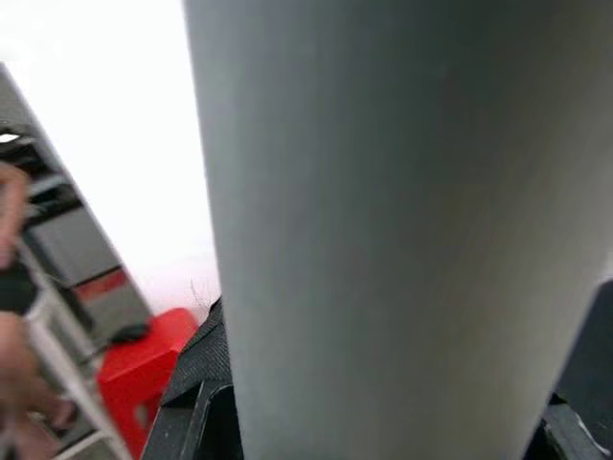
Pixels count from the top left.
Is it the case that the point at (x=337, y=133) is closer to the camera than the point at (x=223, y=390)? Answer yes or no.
yes
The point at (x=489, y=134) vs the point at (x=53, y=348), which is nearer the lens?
That's the point at (x=489, y=134).
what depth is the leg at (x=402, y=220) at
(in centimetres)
It's 4.1 centimeters away.
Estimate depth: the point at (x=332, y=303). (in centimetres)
Maybe 4.7 centimeters.
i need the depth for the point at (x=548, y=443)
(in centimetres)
6.2 centimeters, roughly.
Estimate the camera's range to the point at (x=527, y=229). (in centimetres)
Approximately 4.2 centimeters.
